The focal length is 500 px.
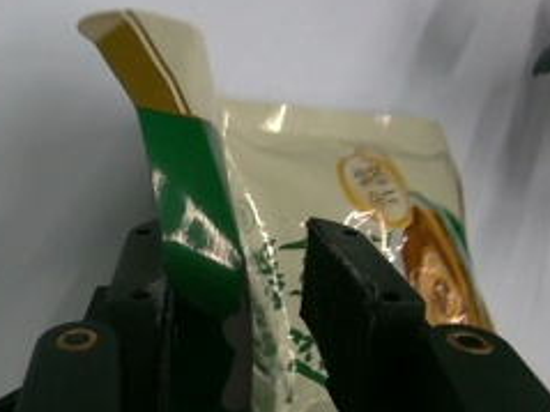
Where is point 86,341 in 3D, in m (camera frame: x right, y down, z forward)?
(-0.026, 0.019, 0.064)

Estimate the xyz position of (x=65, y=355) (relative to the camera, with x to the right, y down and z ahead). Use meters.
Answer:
(-0.027, 0.019, 0.060)

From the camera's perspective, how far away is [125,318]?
6.9cm

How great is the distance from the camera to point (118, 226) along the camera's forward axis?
132 millimetres

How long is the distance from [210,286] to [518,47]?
24.9 cm

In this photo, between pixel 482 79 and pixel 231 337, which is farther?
pixel 482 79

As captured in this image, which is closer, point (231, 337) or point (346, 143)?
point (231, 337)

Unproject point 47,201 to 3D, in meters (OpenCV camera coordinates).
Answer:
(-0.059, -0.001, 0.122)

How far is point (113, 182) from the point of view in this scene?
0.440ft

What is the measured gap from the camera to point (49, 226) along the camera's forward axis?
0.121m

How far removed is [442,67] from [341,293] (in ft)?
0.574

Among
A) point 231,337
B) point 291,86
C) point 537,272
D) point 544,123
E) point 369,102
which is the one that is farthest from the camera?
point 544,123

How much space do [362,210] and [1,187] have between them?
0.112m

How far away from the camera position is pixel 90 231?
12.7 cm

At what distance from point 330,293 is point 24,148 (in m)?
0.086

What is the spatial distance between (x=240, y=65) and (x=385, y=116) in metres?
0.064

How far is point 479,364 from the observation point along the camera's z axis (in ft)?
0.221

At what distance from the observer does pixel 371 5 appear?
215 mm

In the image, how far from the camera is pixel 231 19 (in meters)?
0.171

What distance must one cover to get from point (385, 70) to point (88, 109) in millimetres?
125

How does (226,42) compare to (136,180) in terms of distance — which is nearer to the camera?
(136,180)

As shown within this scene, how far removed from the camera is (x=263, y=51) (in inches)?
6.94

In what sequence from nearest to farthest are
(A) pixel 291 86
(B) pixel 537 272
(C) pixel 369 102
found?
(A) pixel 291 86, (C) pixel 369 102, (B) pixel 537 272
